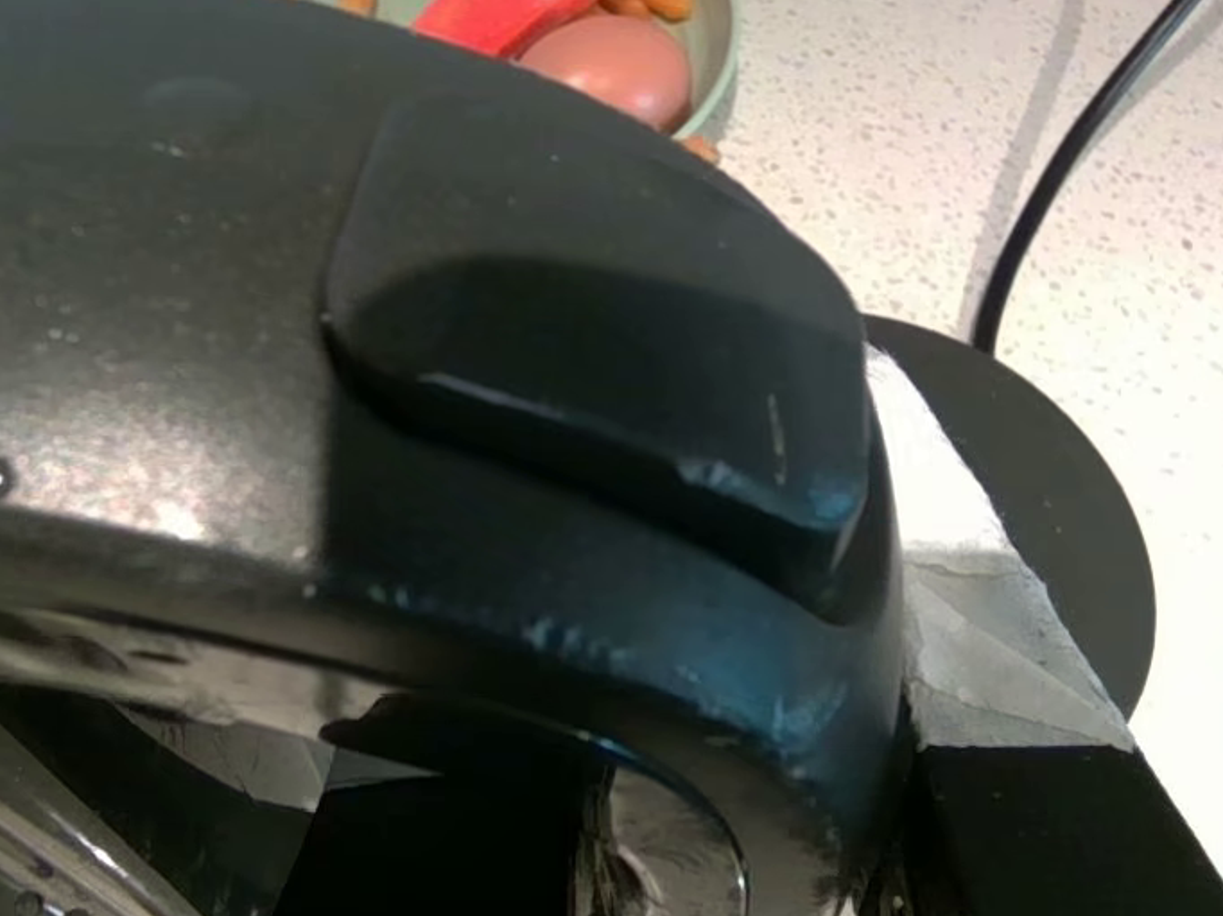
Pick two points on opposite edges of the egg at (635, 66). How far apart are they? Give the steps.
Actual size ≈ 4.4 cm
Opposite edges: (554, 29), (689, 91)
Size in pixels = sqrt((689 - 554)^2 + (91 - 29)^2) = 149 px
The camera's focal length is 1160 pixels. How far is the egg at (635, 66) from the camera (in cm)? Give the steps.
Distance from the camera = focal length * actual size / size in pixels = 1160 * 4.4 / 149 = 34.3 cm
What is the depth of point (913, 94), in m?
0.39
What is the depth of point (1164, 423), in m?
0.32
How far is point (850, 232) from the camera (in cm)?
35.4
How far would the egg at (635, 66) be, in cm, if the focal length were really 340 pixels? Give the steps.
Distance from the camera = focal length * actual size / size in pixels = 340 * 4.4 / 149 = 10.0 cm
